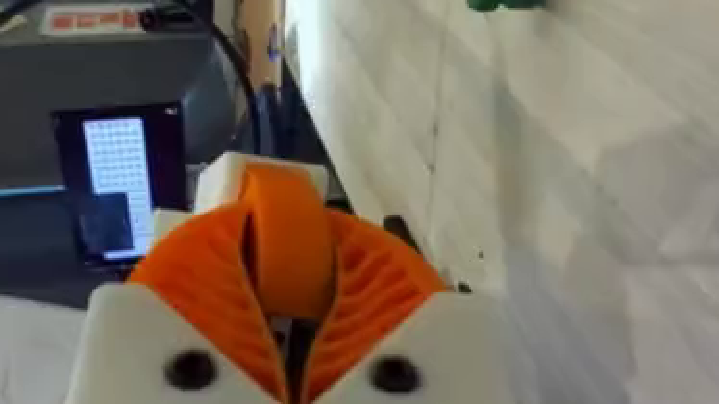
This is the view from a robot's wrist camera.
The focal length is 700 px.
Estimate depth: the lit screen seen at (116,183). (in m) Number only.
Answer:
1.983
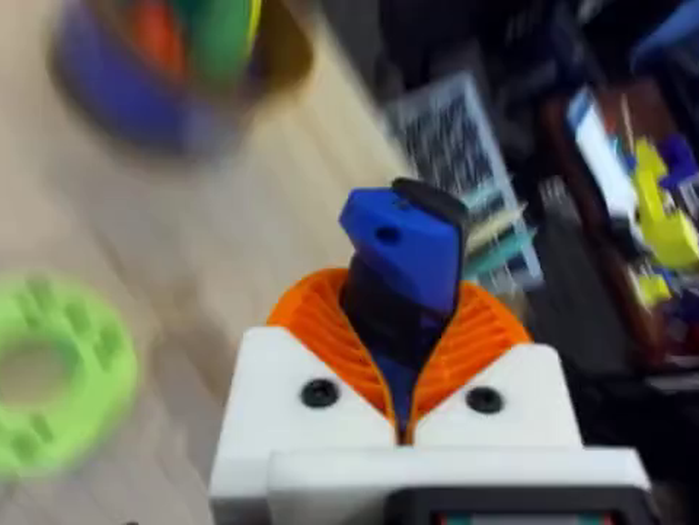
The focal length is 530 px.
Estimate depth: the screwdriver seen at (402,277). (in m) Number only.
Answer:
0.159
